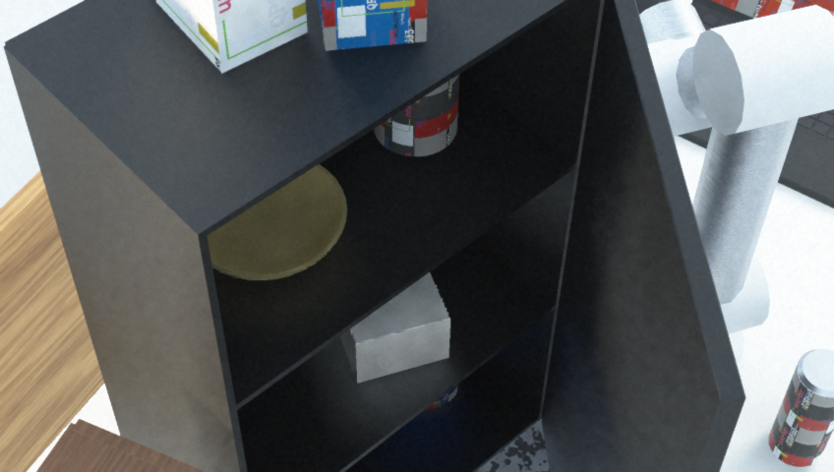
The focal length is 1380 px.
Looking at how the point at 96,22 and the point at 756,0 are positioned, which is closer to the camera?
the point at 96,22

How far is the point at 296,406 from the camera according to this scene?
115.3cm

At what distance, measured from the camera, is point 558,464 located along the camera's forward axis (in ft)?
4.195

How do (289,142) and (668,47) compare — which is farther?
(668,47)

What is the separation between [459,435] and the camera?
1.354 metres

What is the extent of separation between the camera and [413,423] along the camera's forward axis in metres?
1.362

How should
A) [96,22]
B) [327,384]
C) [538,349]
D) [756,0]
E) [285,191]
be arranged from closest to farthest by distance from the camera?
1. [96,22]
2. [285,191]
3. [327,384]
4. [538,349]
5. [756,0]

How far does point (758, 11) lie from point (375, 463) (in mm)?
779

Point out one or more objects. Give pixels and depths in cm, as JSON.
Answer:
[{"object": "can", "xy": [805, 411], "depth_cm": 126.7}]

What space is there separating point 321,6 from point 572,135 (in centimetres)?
26.7

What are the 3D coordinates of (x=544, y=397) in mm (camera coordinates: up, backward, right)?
(-157, -1343, 124)

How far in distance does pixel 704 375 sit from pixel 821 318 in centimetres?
75.7

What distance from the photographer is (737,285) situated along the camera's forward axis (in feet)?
4.202

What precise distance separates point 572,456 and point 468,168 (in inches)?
11.33

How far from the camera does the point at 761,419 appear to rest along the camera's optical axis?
4.514ft

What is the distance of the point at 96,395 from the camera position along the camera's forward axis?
138.5 centimetres

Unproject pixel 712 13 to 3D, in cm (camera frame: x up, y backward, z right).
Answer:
(28.0, -173.7, 37.1)

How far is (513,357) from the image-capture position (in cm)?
133.8
